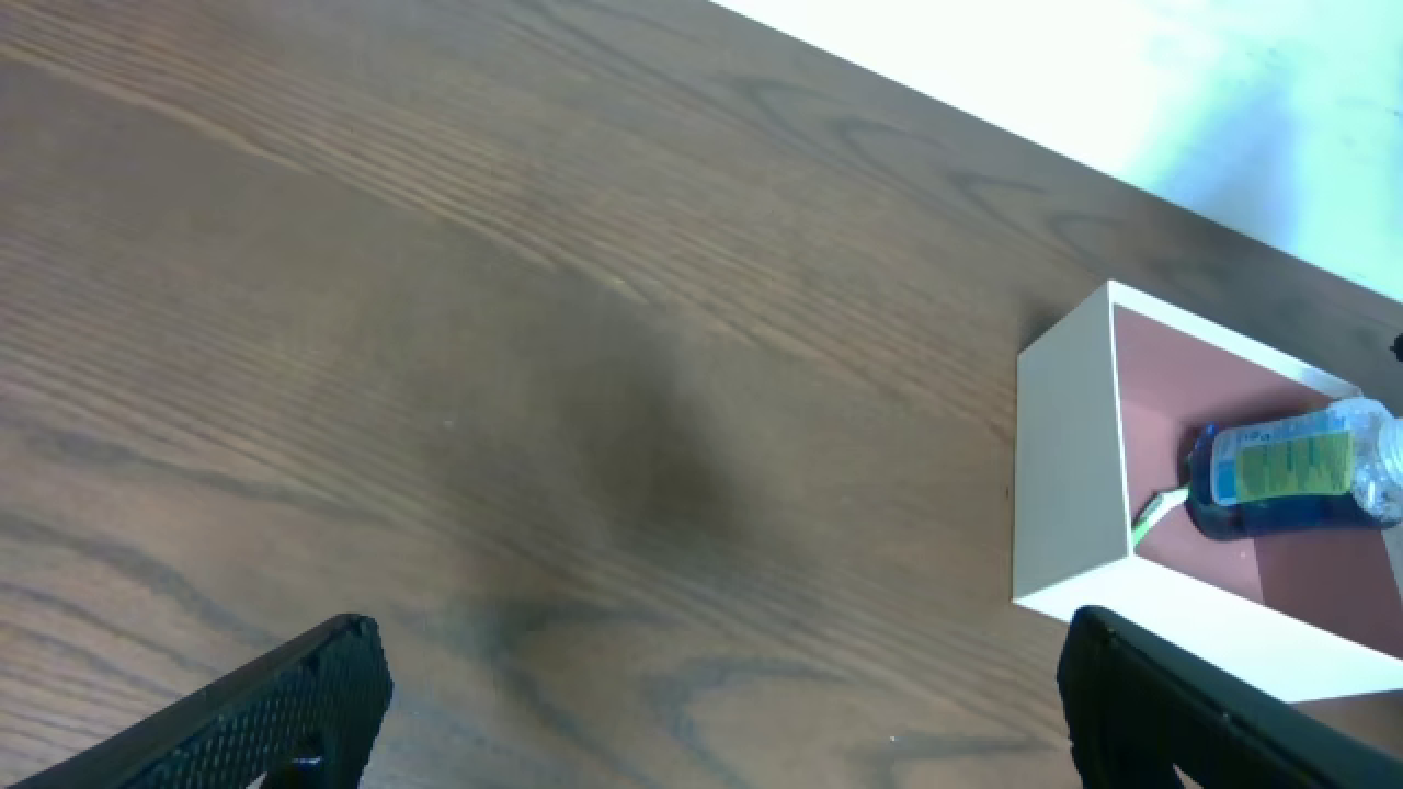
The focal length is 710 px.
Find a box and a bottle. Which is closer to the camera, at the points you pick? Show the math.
Box: pixel (1171, 375), depth ≈ 48.7 cm
Bottle: pixel (1303, 472), depth ≈ 41.7 cm
Comparison: 41.7 < 48.7
Answer: bottle
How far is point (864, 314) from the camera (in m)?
0.494
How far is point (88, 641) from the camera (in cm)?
28.8
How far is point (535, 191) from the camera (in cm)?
46.6
